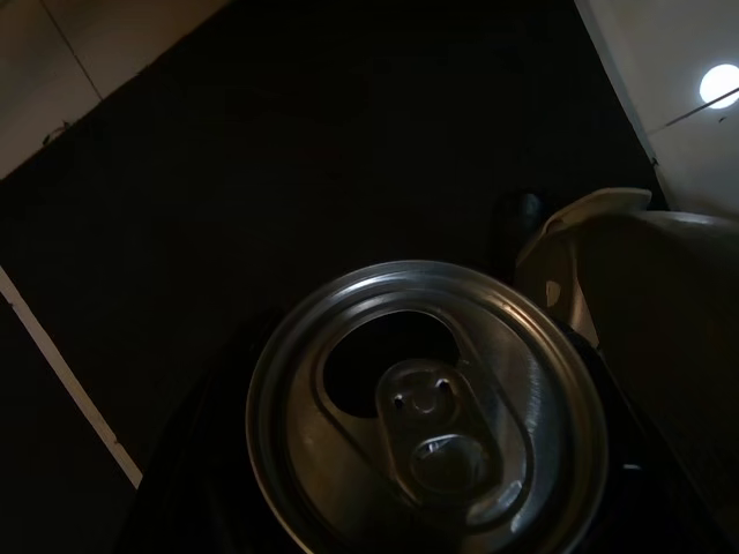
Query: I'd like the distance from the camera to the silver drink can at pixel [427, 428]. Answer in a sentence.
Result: From the lens, the silver drink can at pixel [427, 428] is about 2.9 in away.
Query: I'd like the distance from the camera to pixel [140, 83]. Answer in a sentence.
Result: From the lens, pixel [140, 83] is about 23.9 in away.
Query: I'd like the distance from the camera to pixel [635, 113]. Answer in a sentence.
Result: From the lens, pixel [635, 113] is about 21.2 in away.
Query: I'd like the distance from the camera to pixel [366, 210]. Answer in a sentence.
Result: From the lens, pixel [366, 210] is about 23.6 in away.
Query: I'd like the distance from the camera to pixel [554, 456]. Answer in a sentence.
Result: From the lens, pixel [554, 456] is about 2.7 in away.
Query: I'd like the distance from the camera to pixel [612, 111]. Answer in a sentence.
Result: From the lens, pixel [612, 111] is about 21.1 in away.
